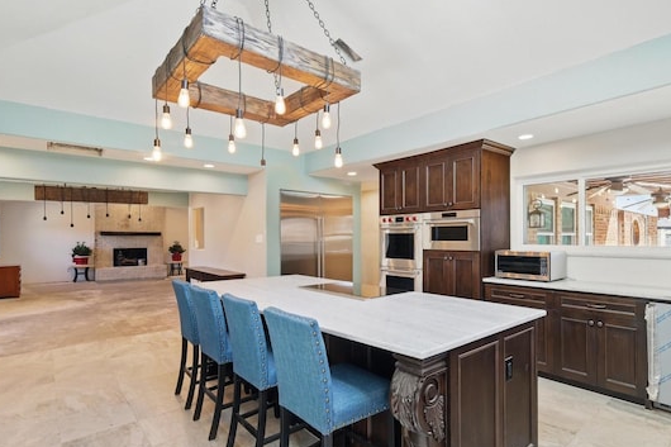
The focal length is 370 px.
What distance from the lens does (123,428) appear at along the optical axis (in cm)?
260

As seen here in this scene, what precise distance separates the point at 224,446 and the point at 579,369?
2.93 m

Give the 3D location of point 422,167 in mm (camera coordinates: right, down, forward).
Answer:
(1039, -655, 4334)

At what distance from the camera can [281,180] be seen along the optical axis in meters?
5.66

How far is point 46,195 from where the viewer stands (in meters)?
7.13

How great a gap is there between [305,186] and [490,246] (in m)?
3.07

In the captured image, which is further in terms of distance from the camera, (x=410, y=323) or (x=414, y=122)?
(x=414, y=122)

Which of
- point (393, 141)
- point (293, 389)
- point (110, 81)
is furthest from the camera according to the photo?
point (393, 141)

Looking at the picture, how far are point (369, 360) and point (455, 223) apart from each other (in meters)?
2.34

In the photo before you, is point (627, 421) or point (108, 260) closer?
point (627, 421)

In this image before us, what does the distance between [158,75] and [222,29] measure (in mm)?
845

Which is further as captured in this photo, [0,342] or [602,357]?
[0,342]

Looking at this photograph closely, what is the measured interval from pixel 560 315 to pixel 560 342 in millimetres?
241

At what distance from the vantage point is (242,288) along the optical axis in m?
3.28

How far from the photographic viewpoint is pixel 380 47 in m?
3.10

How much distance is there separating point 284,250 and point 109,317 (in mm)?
3277

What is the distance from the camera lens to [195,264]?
854cm

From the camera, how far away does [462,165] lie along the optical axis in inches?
154

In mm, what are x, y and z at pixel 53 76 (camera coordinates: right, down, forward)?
(-2470, -1286, 3380)

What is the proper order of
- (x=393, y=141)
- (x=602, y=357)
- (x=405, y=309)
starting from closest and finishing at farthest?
(x=405, y=309)
(x=602, y=357)
(x=393, y=141)

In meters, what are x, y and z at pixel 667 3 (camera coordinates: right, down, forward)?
(1.95, -1.29, 2.12)

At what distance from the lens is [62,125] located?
393 centimetres

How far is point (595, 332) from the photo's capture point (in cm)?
296
